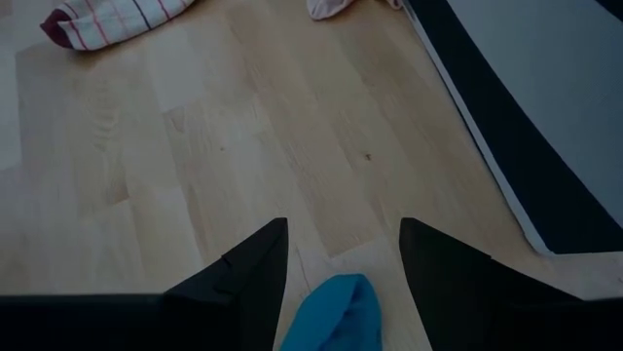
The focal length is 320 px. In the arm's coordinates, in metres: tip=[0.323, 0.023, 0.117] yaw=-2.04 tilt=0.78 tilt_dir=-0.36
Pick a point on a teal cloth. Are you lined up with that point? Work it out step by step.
Teal cloth: at (331, 312)
Going straight down, the gripper lands at: (347, 271)
Gap right in the picture ≈ -0.011 m
Gap up in the picture ≈ -0.025 m
Picture right, in the arm's axes = (cos(yaw), sin(yaw)) = (cos(-2.04), sin(-2.04)) = (-0.452, -0.892)
Picture up, in the arm's axes = (-sin(yaw), cos(yaw)) = (0.892, -0.452)
Move = gap right × picture right + gap up × picture up = -0.011 × (-0.452, -0.892) + (-0.025) × (0.892, -0.452) = (-0.017, 0.021) m
New position = tip + move = (0.323, 0.023) + (-0.017, 0.021) = (0.306, 0.044) m
Distance to move = √((-0.017)² + 0.021²) = 0.027 m
Lined up (within 0.02 m)? 0.027 ≥ 0.02, so no
